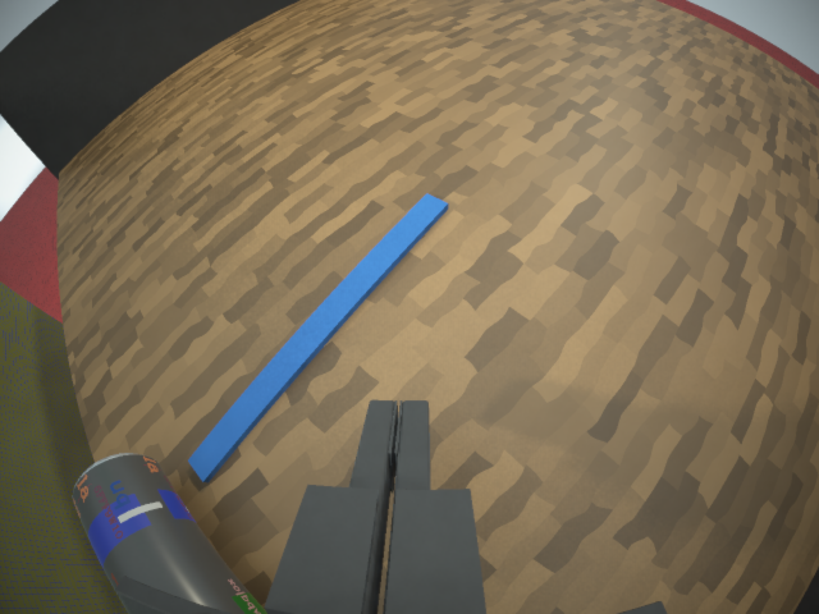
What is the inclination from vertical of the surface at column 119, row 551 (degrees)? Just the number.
78
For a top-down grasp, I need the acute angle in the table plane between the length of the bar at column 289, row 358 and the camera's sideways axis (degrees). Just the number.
51
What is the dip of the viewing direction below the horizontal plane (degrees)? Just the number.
61
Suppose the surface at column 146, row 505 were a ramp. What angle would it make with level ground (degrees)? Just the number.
60
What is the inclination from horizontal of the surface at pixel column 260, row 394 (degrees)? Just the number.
0
